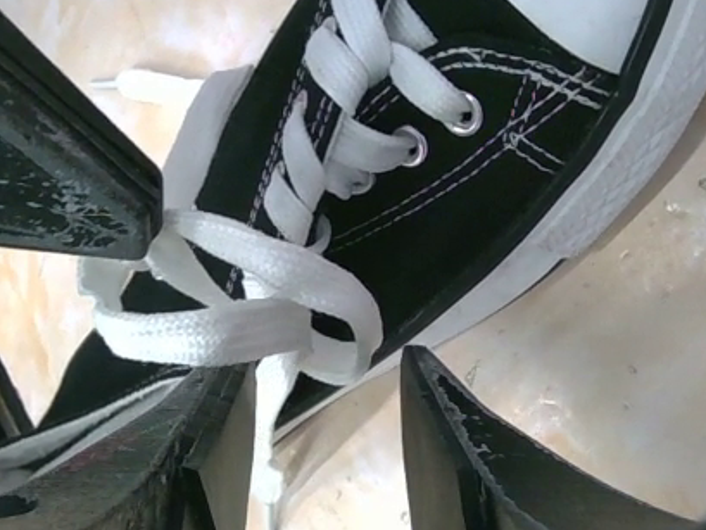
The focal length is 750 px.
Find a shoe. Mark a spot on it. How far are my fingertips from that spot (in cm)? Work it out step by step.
Where the fingertips would meet: at (322, 362), depth ≈ 14.9 cm
Shoe: at (446, 128), depth ≈ 15.8 cm
Ahead = object depth − fingertip depth = 15.8 − 14.9 = 0.9 cm
Right of the fingertips ≈ 2.6 cm
Down from the fingertips ≈ -4.8 cm
Distance = √(ahead² + right² + down²) = √(0.9² + 2.6² + (-4.8)²) = 5.5 cm
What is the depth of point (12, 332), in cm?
32.3
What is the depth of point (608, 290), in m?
0.171
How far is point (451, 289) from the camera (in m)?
0.166
